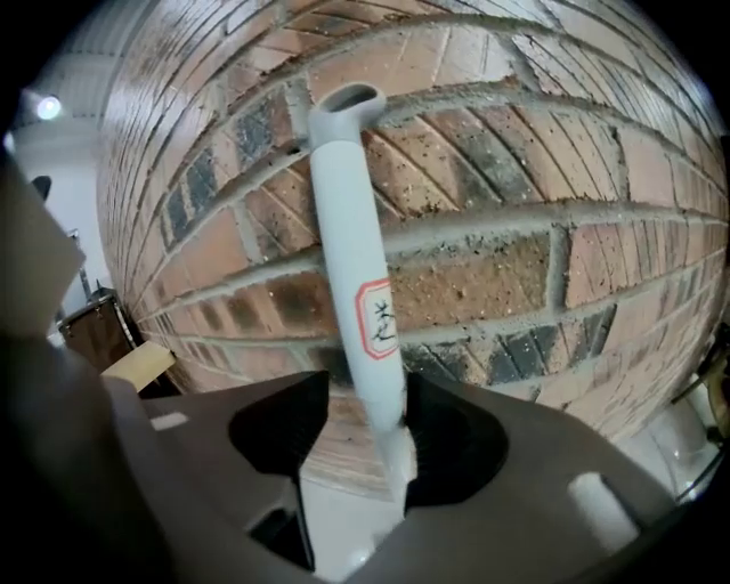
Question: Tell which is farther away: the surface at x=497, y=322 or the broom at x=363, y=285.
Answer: surface at x=497, y=322

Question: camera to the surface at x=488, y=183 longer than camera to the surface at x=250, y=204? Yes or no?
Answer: No.

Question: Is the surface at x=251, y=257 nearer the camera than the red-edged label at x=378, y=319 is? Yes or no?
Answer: No.

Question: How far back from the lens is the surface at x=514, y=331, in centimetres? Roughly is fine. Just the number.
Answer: 8

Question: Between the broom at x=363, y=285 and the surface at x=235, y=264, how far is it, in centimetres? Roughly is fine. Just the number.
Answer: 12

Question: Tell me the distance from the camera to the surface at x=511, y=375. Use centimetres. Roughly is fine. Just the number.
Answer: 9

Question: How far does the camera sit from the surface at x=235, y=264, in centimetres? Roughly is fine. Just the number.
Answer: 11

